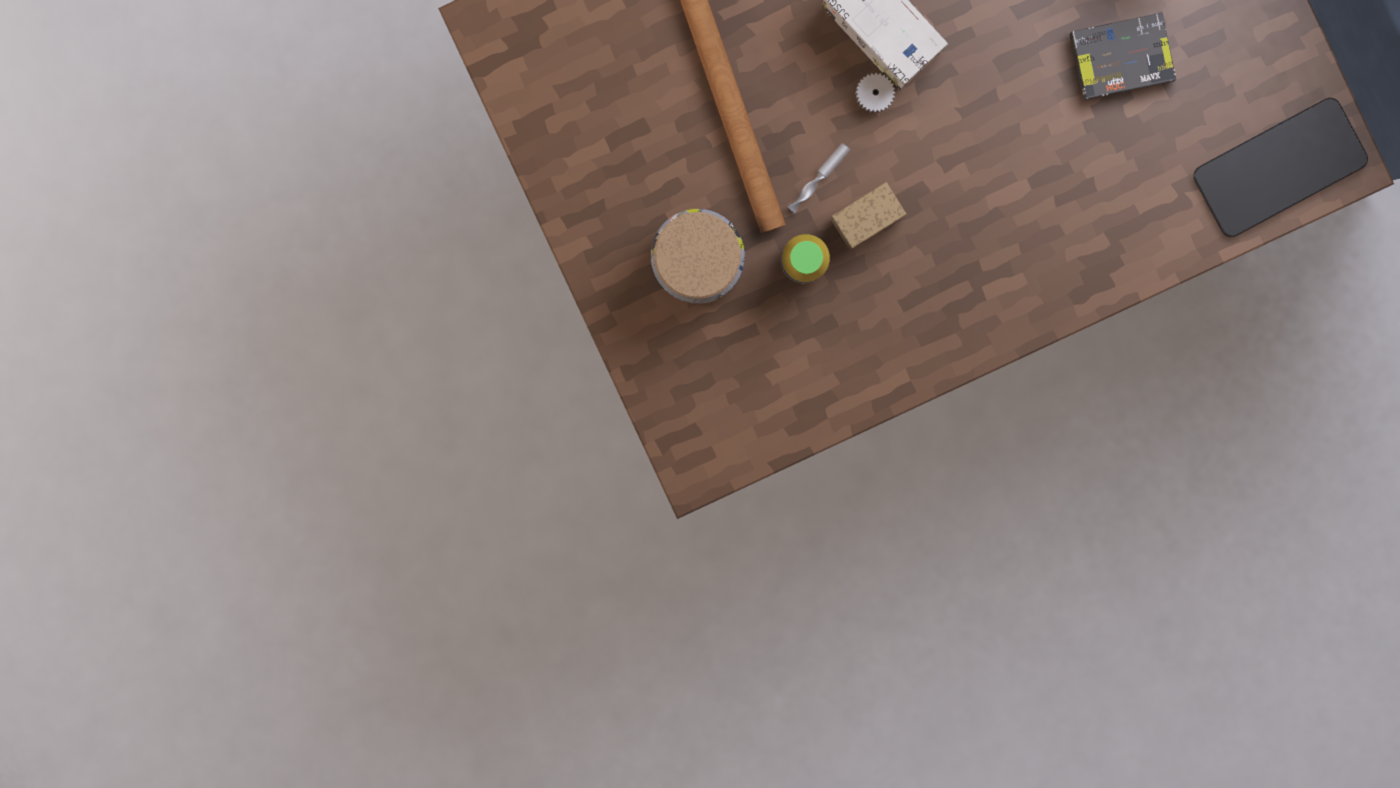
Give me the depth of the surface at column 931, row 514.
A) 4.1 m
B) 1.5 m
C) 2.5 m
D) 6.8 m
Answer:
A
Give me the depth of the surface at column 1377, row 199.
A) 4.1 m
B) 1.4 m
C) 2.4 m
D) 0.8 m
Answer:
A
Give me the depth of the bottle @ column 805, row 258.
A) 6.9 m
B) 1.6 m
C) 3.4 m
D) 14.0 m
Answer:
C
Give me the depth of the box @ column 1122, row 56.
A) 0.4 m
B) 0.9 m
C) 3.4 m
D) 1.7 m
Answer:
C
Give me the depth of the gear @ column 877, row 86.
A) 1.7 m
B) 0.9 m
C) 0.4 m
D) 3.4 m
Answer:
D
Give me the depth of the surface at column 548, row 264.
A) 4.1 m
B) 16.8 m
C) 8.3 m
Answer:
A
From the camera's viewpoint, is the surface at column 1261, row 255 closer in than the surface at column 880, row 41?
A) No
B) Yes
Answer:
A
